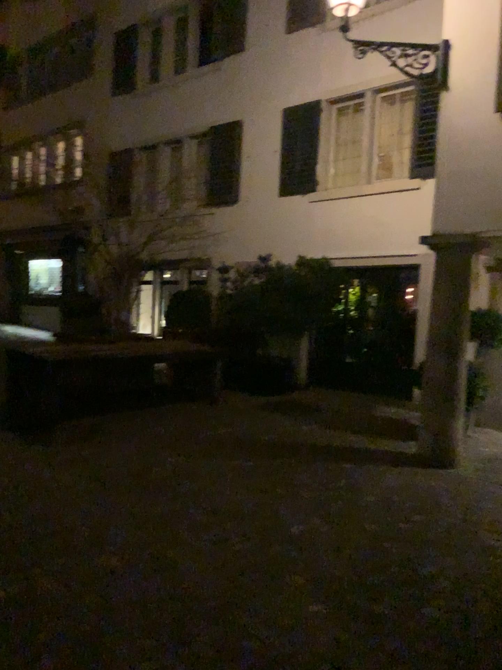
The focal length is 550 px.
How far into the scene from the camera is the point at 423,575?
10.3ft

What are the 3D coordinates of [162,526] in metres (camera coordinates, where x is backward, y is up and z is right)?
(-3.58, -1.28, -0.57)

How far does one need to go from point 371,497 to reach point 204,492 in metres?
1.32

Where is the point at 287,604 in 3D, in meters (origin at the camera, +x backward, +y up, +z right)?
(-2.78, -1.39, 0.19)

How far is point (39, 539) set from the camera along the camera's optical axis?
3.21 m

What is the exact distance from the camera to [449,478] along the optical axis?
16.3 feet

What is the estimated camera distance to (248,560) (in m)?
3.22

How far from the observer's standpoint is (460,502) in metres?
4.37

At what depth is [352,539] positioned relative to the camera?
3.58m

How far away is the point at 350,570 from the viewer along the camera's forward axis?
10.4ft

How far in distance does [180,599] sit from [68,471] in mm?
2044

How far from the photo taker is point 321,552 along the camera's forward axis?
3.38m

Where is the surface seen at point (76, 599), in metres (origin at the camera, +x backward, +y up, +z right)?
(-2.63, -1.30, -0.83)

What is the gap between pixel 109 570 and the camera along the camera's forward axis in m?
2.93
